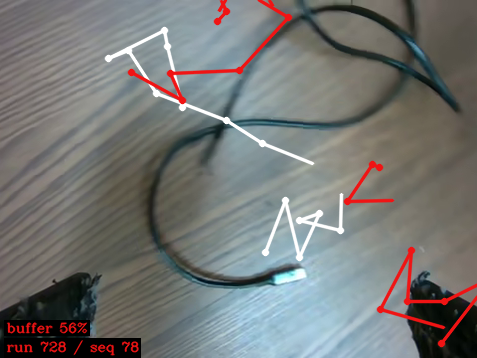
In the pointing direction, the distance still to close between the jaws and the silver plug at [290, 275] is 15.2 centimeters.
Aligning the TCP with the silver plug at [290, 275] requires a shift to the right.
